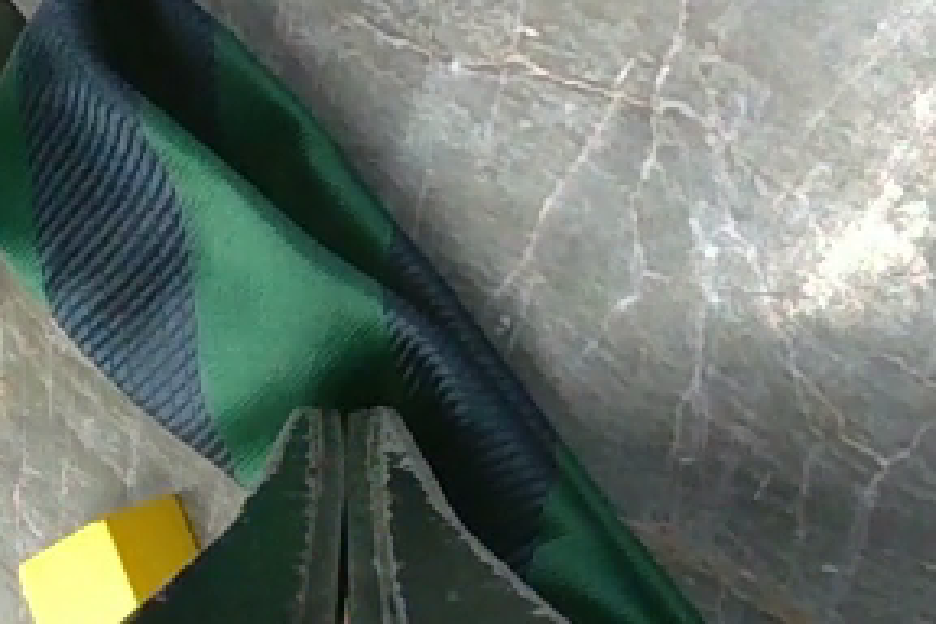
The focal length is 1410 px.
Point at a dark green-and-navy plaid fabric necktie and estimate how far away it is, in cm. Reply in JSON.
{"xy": [164, 193], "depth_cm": 14.8}
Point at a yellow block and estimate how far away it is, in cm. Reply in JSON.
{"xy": [89, 580], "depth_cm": 18.5}
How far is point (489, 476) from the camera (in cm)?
13.9
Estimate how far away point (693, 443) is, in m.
0.133
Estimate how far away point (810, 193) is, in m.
0.121
